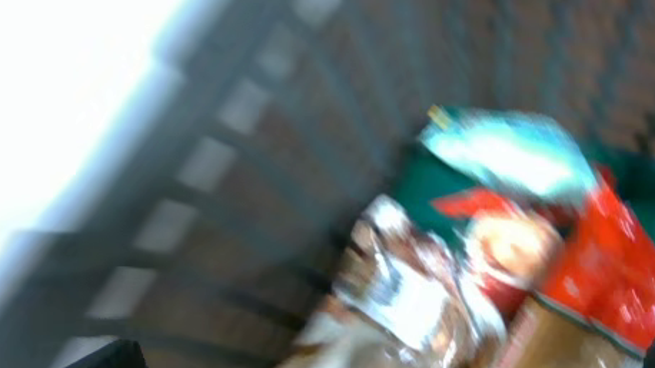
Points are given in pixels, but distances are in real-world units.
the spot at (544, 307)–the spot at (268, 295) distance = 0.17 m
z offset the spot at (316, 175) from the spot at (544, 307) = 0.04 m
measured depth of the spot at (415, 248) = 0.32 m
